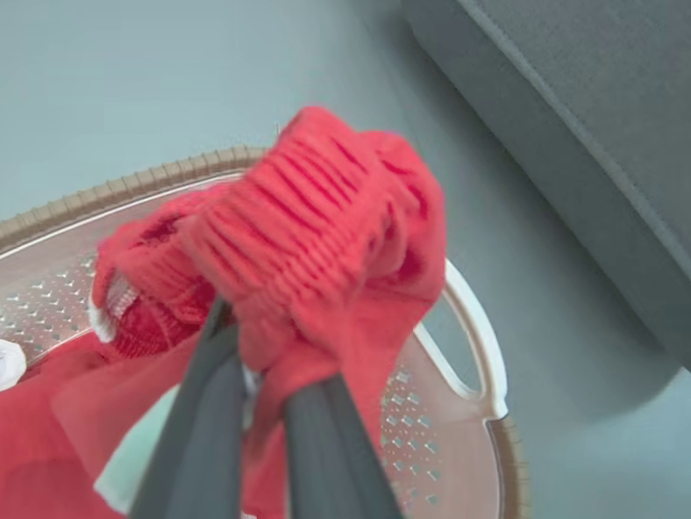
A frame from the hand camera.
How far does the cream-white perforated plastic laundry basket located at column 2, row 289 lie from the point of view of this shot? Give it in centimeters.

Its depth is about 20 centimeters.

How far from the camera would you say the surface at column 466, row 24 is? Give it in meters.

Looks like 0.39 meters.

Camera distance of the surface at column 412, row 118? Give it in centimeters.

Roughly 47 centimeters.

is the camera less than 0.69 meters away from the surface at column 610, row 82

yes

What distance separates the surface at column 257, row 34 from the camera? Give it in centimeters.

Depth: 43 centimeters.

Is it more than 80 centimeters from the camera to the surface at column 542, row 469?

no

